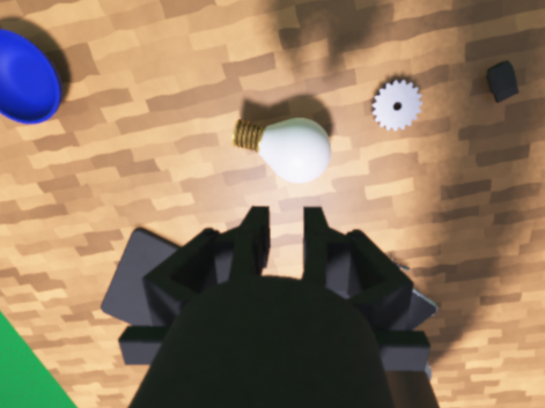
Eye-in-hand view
Input: Depth-wise, the bulb @ x=287, y=147 or the bowl @ x=15, y=76: which comes first?
Output: The bulb.
Input: Depth comparison between pixel x=220, y=98 and the phone @ x=129, y=276: which is farther?
Output: The phone @ x=129, y=276.
Input: Estimate the distance between the camera and the plug @ x=502, y=81.
Output: ~9.0 inches.
Input: What's the distance from my viewpoint to pixel x=67, y=311?
Output: ~17.1 inches.
Input: Which sits further from the lens, pixel x=449, y=190 or the gear @ x=404, y=108?
Output: Pixel x=449, y=190.
